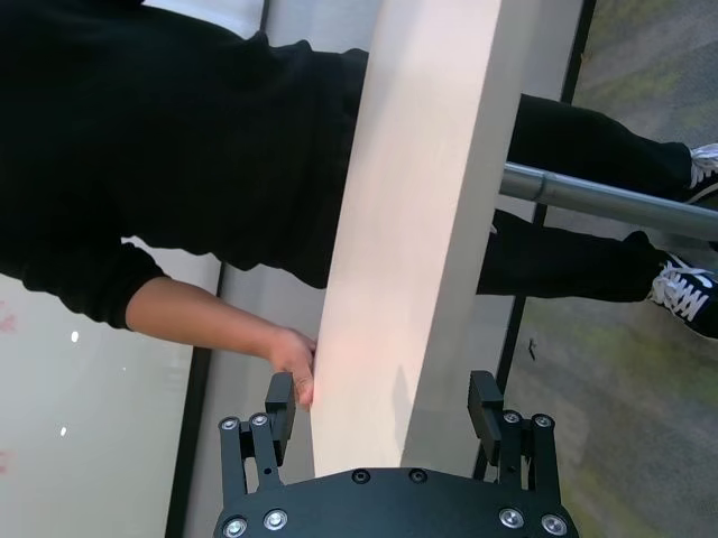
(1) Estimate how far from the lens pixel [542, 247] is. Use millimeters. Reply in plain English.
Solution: That's 790 mm.
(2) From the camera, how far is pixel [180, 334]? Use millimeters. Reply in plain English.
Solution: About 565 mm from the camera.
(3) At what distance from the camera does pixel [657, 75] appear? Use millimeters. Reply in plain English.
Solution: It's 1103 mm away.
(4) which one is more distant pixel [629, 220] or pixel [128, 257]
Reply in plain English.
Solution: Pixel [128, 257] sits farther back.
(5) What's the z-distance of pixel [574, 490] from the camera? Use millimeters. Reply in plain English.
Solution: The depth is 1132 mm.
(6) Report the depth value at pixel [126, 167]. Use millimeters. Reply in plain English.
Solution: It's 555 mm away.
